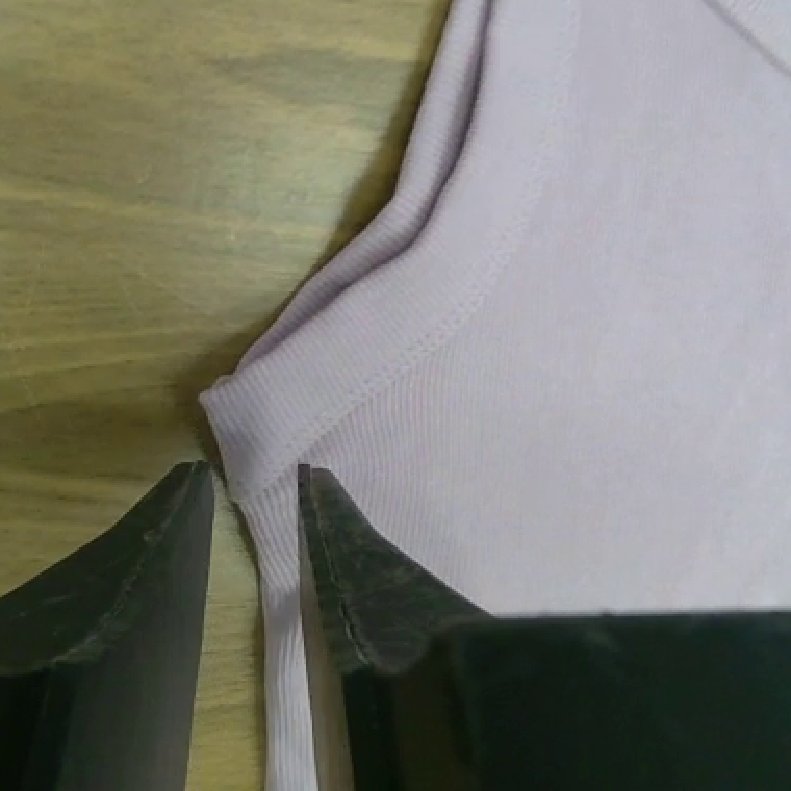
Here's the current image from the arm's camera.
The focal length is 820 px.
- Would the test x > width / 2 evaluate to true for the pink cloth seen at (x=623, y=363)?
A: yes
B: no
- A
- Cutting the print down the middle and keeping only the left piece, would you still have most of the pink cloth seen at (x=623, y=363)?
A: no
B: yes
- A
